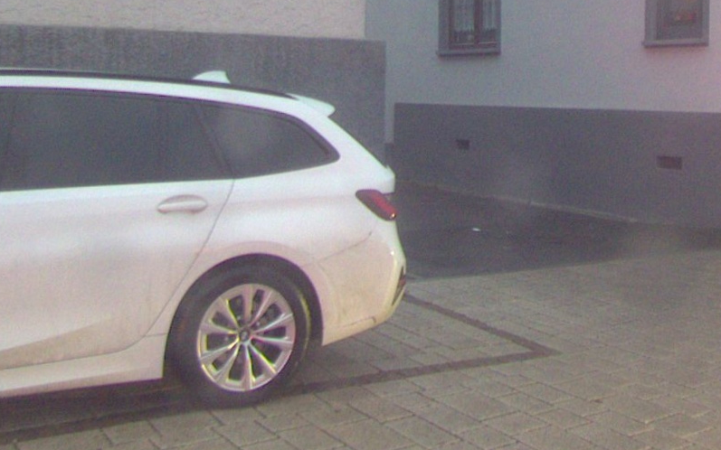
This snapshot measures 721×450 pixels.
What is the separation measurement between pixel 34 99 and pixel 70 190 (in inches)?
16.6

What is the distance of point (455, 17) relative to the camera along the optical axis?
1532 cm

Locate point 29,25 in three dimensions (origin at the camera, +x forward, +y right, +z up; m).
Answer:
(5.54, -2.04, 1.18)

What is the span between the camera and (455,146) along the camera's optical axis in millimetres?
15121

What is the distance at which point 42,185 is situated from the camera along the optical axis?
3729 millimetres

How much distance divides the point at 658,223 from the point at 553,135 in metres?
3.06

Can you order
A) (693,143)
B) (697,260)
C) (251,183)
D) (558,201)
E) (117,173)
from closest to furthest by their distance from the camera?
(117,173) → (251,183) → (697,260) → (693,143) → (558,201)

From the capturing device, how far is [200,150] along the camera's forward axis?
158 inches

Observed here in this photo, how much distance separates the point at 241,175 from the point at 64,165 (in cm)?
78

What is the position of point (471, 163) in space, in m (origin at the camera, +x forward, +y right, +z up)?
(14.76, 1.85, 0.99)

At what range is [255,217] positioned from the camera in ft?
13.4

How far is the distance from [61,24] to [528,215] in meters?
6.94

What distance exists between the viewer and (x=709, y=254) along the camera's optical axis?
8.34 meters

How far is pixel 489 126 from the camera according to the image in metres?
14.3

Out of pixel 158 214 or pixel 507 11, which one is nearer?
pixel 158 214

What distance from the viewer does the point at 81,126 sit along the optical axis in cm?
384

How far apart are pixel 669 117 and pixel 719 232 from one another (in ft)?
5.83

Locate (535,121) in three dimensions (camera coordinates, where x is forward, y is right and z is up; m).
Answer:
(13.46, 2.66, 1.51)

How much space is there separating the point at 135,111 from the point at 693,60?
8937 mm

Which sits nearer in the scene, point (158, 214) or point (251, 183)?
point (158, 214)

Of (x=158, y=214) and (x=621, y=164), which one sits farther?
(x=621, y=164)

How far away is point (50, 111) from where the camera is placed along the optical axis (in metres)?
3.82

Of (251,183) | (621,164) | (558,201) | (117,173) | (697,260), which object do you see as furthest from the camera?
(558,201)
